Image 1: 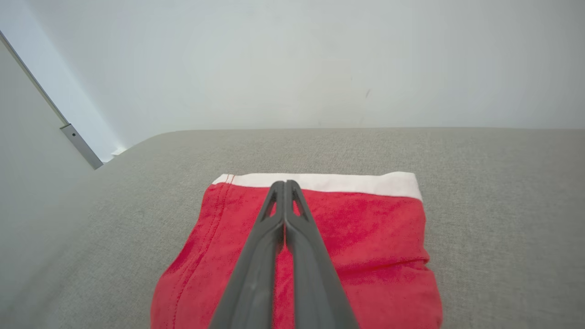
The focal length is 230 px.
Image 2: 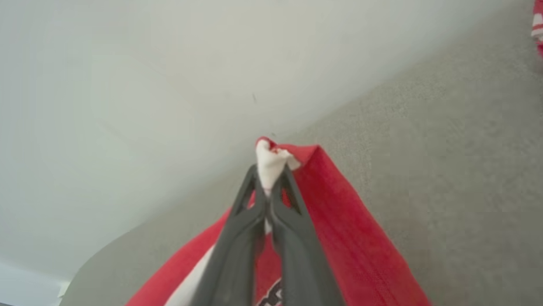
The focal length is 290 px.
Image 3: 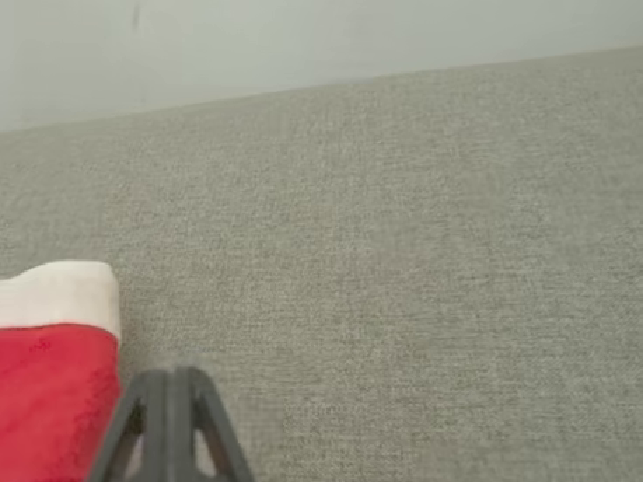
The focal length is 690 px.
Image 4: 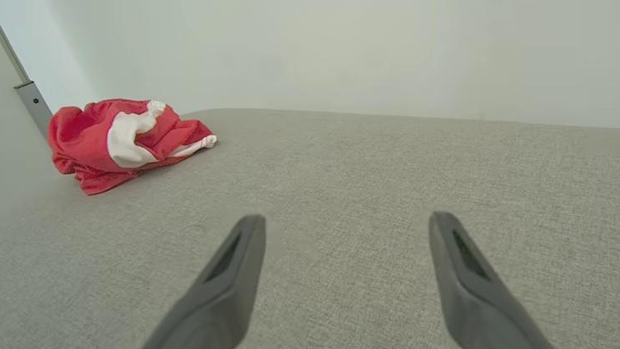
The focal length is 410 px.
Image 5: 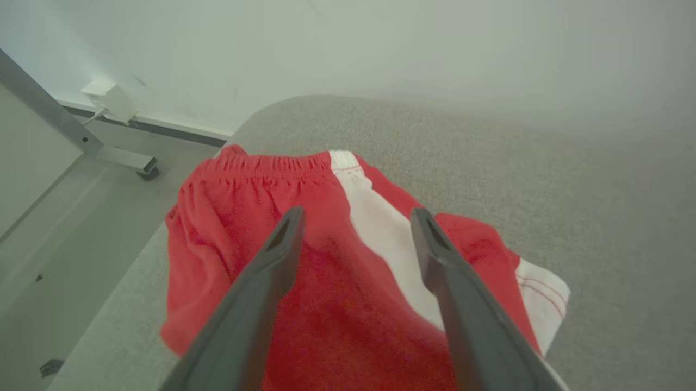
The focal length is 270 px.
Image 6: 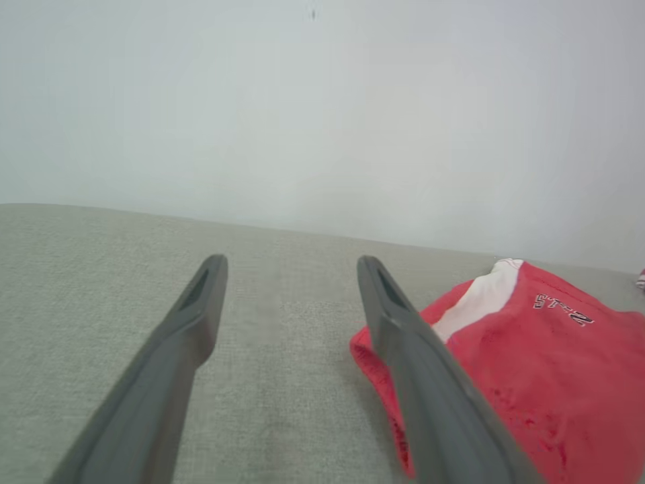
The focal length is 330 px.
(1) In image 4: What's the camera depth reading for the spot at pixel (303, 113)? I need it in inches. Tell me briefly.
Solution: That's 20.6 inches.
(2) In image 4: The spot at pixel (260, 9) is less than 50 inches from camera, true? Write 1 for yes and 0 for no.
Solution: 1
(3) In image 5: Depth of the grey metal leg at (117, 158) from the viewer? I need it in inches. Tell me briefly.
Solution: Looks like 25.4 inches.
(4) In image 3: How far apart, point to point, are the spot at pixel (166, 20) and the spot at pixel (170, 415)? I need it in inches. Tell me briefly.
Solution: That's roughly 18.1 inches.
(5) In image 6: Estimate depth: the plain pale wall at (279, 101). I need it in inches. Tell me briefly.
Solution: Close to 19.2 inches.
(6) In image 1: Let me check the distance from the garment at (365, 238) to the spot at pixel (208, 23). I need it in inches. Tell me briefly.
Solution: Roughly 24.6 inches.
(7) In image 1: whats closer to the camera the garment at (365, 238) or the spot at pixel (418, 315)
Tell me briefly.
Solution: the spot at pixel (418, 315)
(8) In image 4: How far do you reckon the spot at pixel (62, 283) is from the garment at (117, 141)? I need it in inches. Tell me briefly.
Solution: About 5.5 inches apart.
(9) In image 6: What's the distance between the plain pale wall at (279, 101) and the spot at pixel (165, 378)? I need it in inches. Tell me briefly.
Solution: It comes to 19.2 inches.
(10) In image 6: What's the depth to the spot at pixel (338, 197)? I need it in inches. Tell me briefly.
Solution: Approximately 22.8 inches.
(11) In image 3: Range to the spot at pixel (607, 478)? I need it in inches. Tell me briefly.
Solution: I'd say 6.2 inches.
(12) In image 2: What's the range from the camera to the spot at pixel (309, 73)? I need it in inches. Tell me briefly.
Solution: Looks like 18.3 inches.
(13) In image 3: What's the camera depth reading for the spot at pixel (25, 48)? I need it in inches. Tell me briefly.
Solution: Looks like 20.2 inches.
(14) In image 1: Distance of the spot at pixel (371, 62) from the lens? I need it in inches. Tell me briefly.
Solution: Roughly 17.7 inches.
